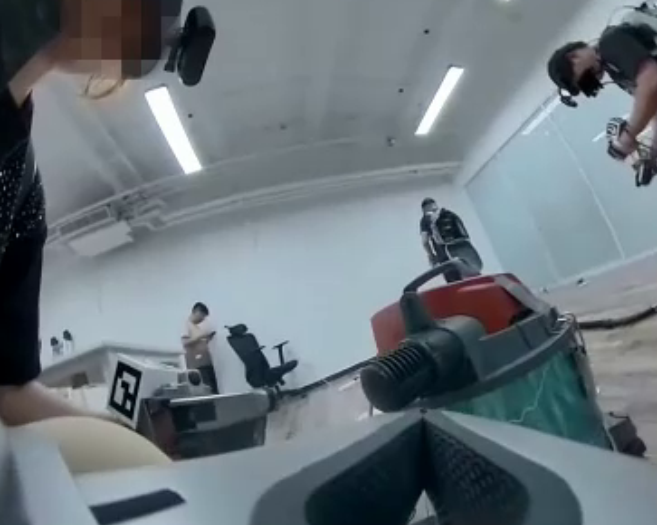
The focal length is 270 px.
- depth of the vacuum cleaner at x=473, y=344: 0.254 m.
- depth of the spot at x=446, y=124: 4.651 m.
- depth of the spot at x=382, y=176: 4.661 m.
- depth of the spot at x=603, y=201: 2.202 m.
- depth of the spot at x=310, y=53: 3.272 m.
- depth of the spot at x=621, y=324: 0.741 m.
